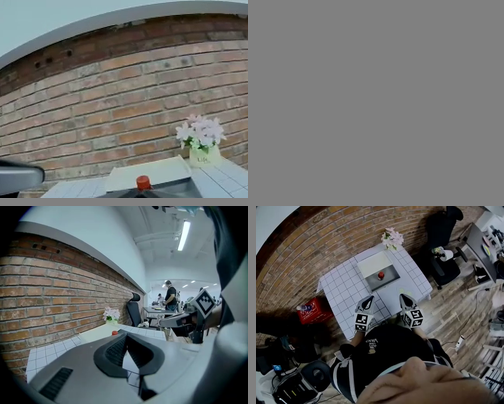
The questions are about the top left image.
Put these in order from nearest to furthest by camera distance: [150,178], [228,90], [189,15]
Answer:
[150,178]
[228,90]
[189,15]

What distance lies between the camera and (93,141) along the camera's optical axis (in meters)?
0.639

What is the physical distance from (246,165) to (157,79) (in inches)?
25.68

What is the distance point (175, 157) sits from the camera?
43.7 cm

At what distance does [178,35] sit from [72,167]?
0.844m

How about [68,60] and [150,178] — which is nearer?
[150,178]

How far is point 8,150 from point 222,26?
4.630ft

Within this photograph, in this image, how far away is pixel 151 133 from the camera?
0.607 metres

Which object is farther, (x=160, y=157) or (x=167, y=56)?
(x=167, y=56)

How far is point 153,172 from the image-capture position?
37.8 cm

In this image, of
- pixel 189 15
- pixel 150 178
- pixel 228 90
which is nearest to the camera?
pixel 150 178

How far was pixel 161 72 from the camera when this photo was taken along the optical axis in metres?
0.635

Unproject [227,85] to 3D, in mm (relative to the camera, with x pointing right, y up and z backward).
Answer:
(496, 84, -586)

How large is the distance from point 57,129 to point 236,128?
0.899m

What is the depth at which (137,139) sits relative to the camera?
61.3 cm

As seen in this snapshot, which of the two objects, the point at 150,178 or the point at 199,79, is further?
the point at 199,79

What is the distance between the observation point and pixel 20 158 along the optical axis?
68.8cm

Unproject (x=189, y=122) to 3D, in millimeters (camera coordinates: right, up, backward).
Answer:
(280, -94, -551)

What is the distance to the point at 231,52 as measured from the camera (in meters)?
0.601

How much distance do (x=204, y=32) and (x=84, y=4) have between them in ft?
1.900

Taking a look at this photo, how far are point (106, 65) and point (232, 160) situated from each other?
2.568ft

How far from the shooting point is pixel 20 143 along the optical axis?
0.697 m

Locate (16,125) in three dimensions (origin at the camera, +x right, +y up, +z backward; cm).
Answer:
(-63.1, -12.9, -71.3)
